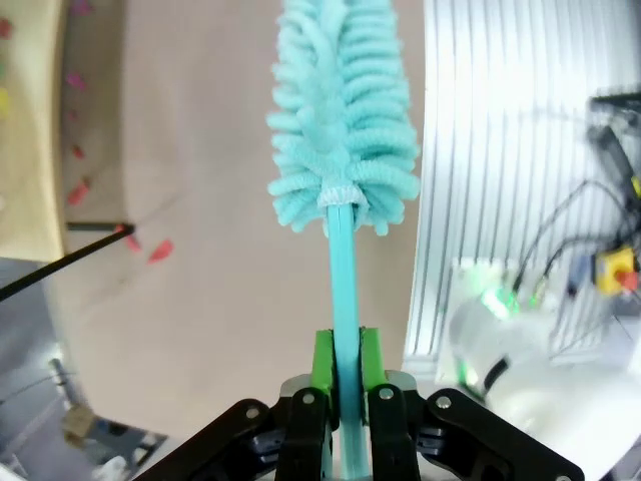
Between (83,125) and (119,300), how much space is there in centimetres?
28.0

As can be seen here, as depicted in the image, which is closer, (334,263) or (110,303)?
(334,263)

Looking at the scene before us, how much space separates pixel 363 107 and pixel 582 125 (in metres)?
0.624

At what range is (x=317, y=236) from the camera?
465 millimetres

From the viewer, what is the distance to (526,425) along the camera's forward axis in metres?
0.364

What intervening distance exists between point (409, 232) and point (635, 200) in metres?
0.505

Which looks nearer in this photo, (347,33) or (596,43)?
(347,33)

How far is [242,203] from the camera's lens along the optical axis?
1.511 feet

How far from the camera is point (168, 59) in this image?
411 mm

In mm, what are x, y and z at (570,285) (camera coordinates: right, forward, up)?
(480, 593, -74)

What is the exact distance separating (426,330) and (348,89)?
591 millimetres

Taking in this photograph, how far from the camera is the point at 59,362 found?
174.5 centimetres

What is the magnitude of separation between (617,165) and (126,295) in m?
0.881

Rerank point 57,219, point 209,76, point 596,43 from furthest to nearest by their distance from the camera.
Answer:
point 596,43 → point 209,76 → point 57,219

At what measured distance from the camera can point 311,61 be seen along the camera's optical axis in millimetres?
127

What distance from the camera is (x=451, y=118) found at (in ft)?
1.781

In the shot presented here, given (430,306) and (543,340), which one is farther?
(430,306)

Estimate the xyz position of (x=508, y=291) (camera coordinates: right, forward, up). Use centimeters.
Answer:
(32.3, 57.9, -7.7)

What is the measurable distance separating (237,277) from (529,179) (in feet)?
1.654

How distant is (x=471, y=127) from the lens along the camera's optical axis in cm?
54.3

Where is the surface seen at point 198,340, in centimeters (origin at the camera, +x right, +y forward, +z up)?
(-19.1, 52.3, -14.3)

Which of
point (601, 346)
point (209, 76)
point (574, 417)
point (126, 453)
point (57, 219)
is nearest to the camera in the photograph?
point (574, 417)

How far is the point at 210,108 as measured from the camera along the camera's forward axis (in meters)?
0.429
